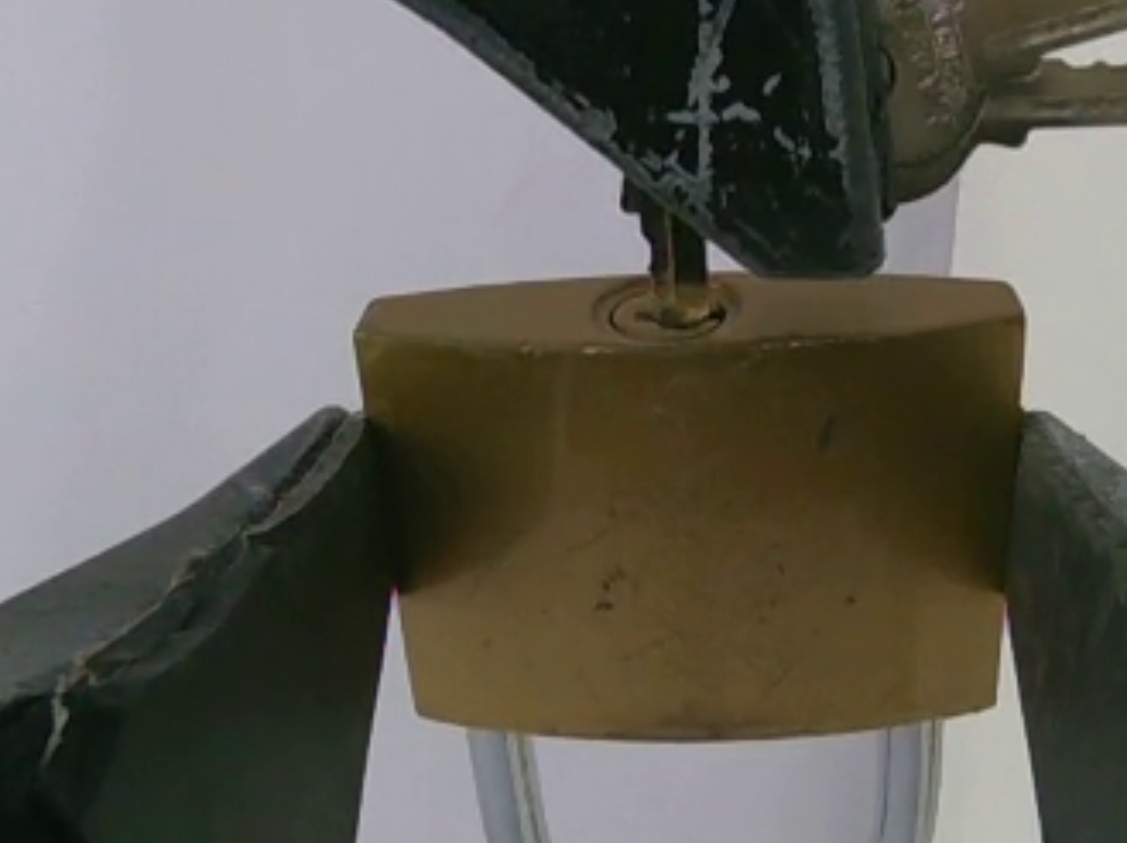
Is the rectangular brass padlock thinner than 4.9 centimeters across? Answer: no
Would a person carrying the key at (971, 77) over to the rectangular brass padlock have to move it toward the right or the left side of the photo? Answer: left
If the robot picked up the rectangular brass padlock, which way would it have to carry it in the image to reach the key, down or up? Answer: up
